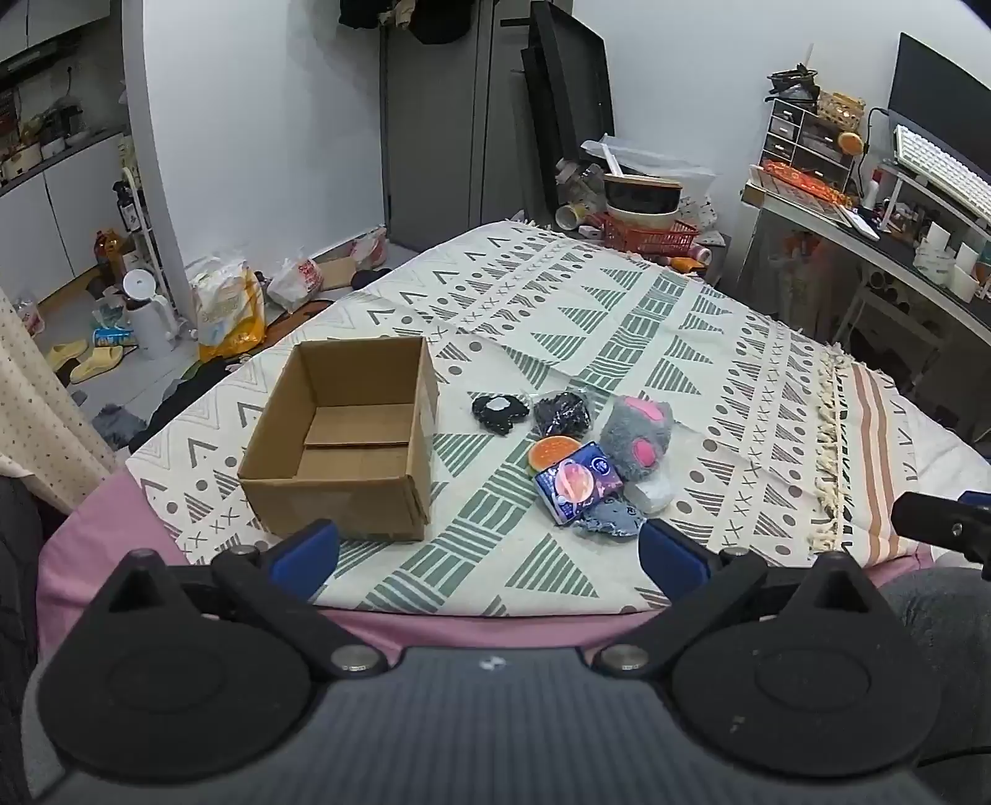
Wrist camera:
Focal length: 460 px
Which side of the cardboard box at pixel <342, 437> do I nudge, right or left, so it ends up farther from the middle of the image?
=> right
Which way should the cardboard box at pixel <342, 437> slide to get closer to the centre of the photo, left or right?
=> right
